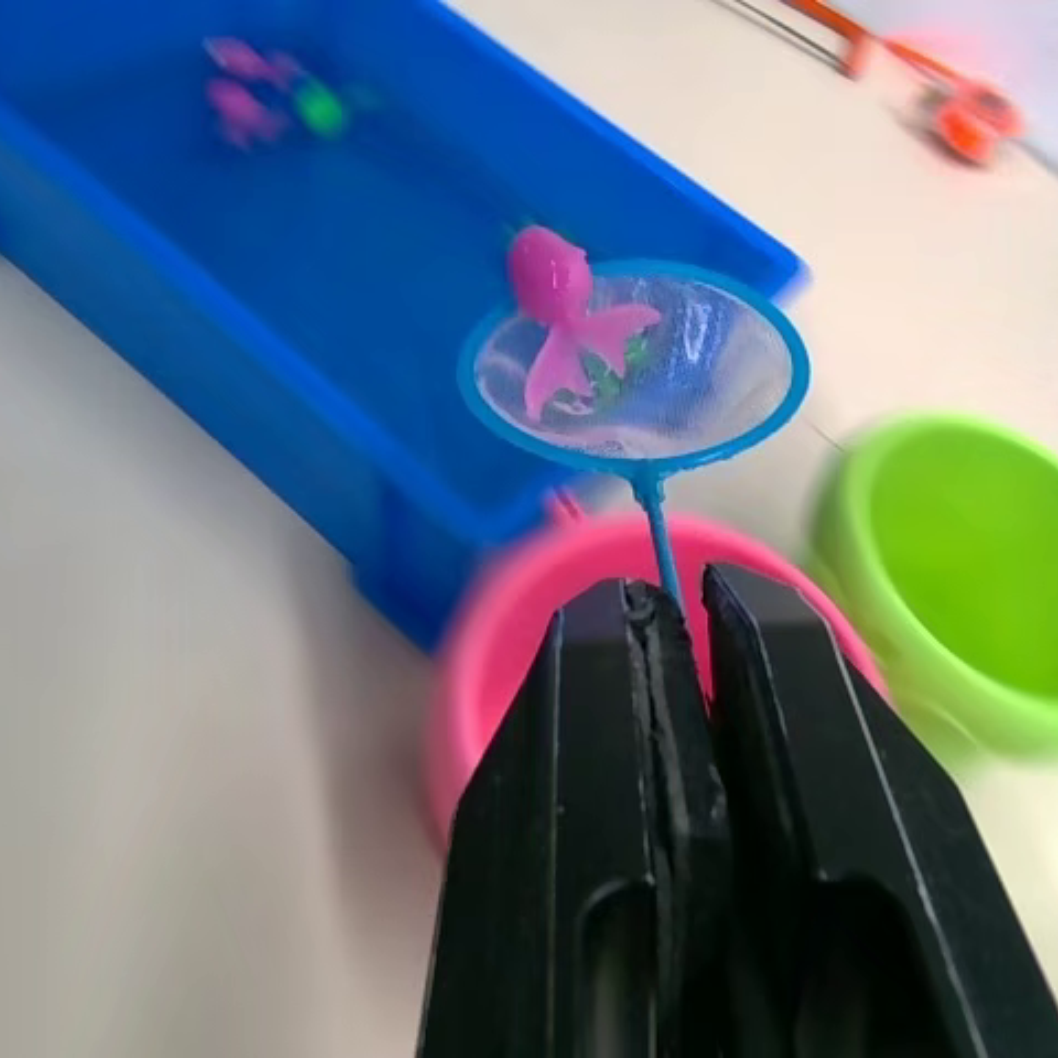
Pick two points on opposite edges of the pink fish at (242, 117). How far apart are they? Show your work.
Real span ≈ 3.6 cm
Opposite edges: (208, 91), (273, 141)
Span in the image = √((273 − 208)² + (141 − 91)²) = 82 px
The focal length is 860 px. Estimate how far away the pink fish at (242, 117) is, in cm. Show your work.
Depth = focal length × real span / span in the image = 860 × 3.6 / 82 = 37.8 cm
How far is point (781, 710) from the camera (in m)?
0.065
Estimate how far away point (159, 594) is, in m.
0.258
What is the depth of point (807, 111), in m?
0.569
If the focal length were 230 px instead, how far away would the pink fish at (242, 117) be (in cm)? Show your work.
Depth = focal length × real span / span in the image = 230 × 3.6 / 82 = 10.1 cm
